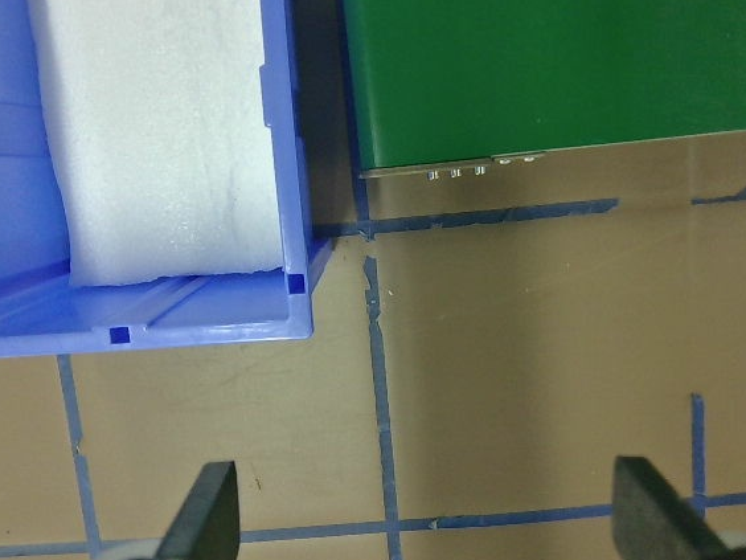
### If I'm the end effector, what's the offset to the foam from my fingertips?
Left: 0.161m; up: 0.182m; forward: 0.259m.

